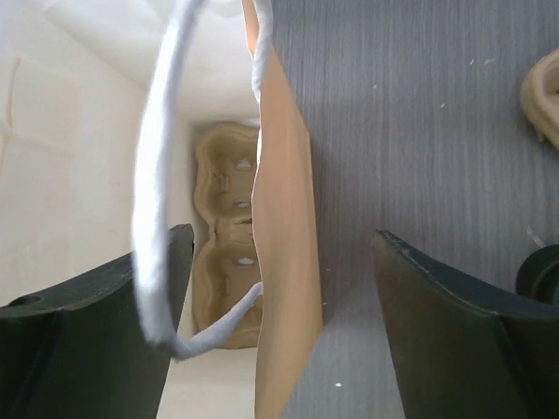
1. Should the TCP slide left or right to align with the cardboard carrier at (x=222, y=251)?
Left.
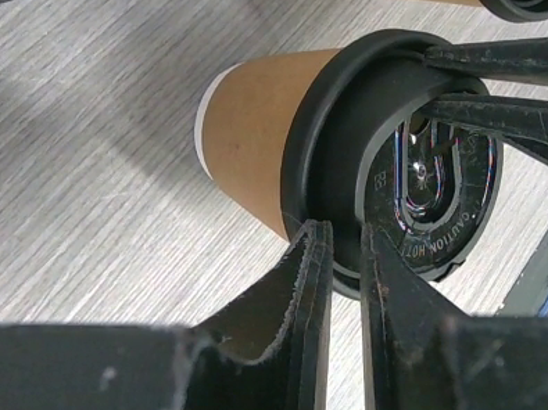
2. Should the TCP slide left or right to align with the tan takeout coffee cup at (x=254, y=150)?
Left.
